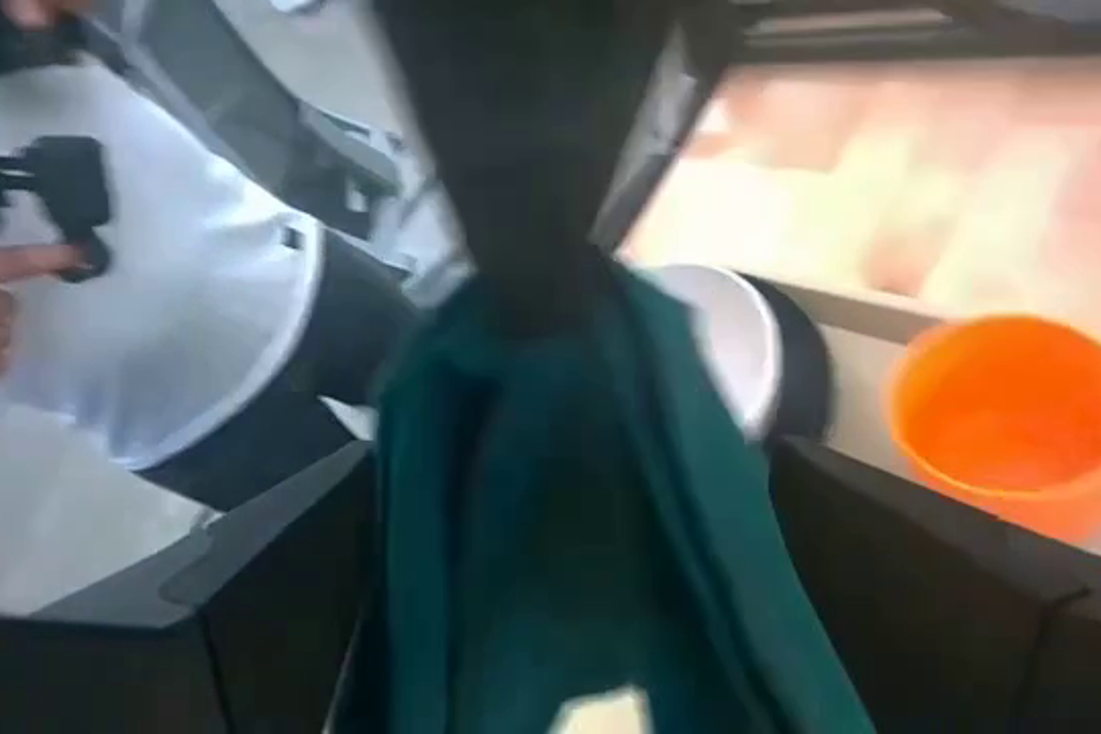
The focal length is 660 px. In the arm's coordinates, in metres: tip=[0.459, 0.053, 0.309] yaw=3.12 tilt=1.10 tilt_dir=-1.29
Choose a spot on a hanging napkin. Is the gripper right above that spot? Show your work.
Hanging napkin: pixel (557, 508)
Where the gripper would land: (576, 474)
Offset right in the picture ≈ -0.004 m
Offset up in the picture ≈ -0.005 m
Picture right, in the arm's axes = (cos(yaw), sin(yaw)) = (cos(3.12), sin(3.12)) = (-1.000, 0.022)
Picture up, in the arm's axes = (-sin(yaw), cos(yaw)) = (-0.022, -1.000)
Move = offset right × picture right + offset up × picture up = -0.004 × (-1.000, 0.022) + (-0.005) × (-0.022, -1.000) = (0.004, 0.005) m
Target = tip + move = (0.459, 0.053) + (0.004, 0.005) = (0.463, 0.058) m
Length of the move = √(0.004² + 0.005²) = 0.006 m
Lined up (within 0.02 m)? 0.006 < 0.02, so yes
